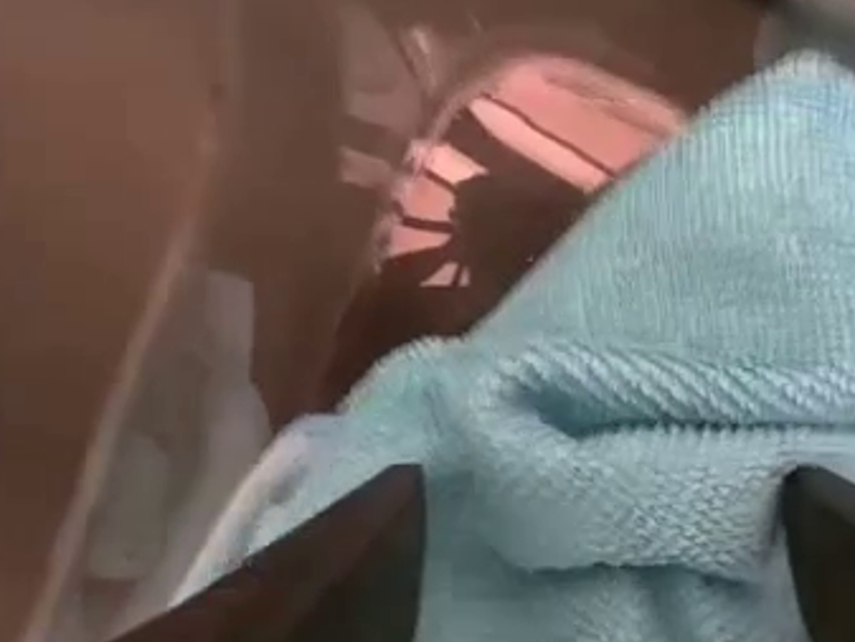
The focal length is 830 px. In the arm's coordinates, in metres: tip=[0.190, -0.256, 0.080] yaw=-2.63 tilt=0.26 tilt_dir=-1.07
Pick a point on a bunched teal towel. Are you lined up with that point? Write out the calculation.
Bunched teal towel: at (711, 379)
Going straight down, the gripper lands at: (617, 499)
Error right in the image ≈ 0.012 m
Error up in the image ≈ 0.016 m
Image right, in the arm's axes = (cos(yaw), sin(yaw)) = (cos(-2.63), sin(-2.63)) = (-0.872, -0.490)
Image up, in the arm's axes = (-sin(yaw), cos(yaw)) = (0.490, -0.872)
Move = error right × image right + error up × image up = 0.012 × (-0.872, -0.490) + 0.016 × (0.490, -0.872) = (-0.003, -0.020) m
Goal = tip + move = (0.190, -0.256) + (-0.003, -0.020) = (0.187, -0.276) m
Distance to move = √((-0.003)² + (-0.020)²) = 0.02022 m
Lined up (within 0.02 m)? 0.02022 ≥ 0.02, so no
